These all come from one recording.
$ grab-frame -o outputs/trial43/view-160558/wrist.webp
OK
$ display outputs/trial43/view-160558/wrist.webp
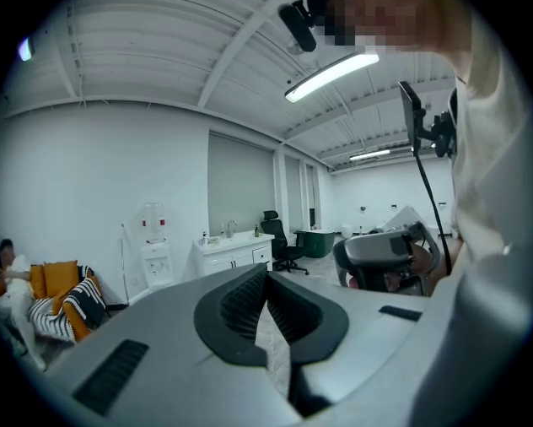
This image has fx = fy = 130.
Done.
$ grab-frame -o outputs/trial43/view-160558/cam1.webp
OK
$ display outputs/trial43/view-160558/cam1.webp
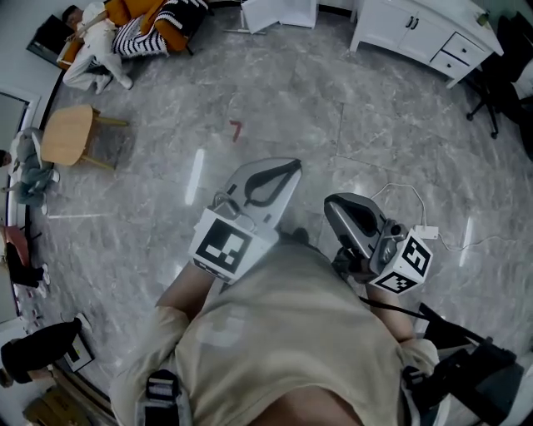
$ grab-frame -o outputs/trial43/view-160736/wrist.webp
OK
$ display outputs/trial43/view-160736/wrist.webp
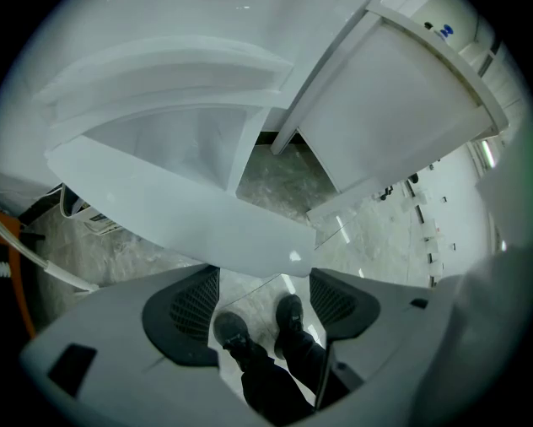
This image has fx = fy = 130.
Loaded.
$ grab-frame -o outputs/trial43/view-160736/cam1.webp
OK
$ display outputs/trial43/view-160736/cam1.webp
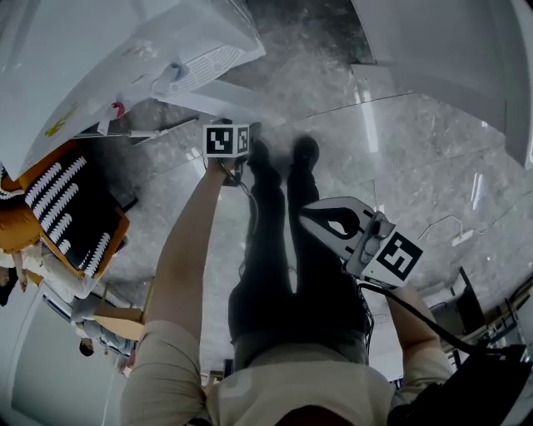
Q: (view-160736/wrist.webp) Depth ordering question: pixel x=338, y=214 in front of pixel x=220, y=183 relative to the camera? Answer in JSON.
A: {"value": false}
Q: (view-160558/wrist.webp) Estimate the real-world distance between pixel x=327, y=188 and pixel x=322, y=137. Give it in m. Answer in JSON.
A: {"value_m": 2.11}
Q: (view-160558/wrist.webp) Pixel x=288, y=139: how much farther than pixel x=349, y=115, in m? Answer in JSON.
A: {"value_m": 1.01}
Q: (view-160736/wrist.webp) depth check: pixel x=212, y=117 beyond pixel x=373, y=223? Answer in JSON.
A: {"value": false}
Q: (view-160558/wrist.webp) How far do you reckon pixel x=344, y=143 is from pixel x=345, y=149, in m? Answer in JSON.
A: {"value_m": 0.21}
